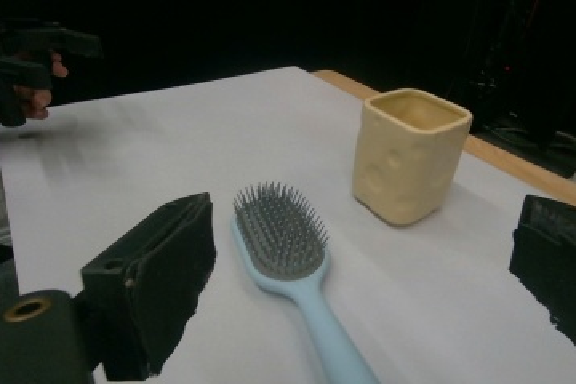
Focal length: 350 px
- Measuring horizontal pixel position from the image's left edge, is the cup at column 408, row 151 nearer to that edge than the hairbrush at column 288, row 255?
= no
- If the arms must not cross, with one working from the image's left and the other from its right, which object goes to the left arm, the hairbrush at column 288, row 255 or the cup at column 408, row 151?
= the hairbrush
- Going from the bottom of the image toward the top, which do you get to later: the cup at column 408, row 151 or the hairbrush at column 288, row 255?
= the cup
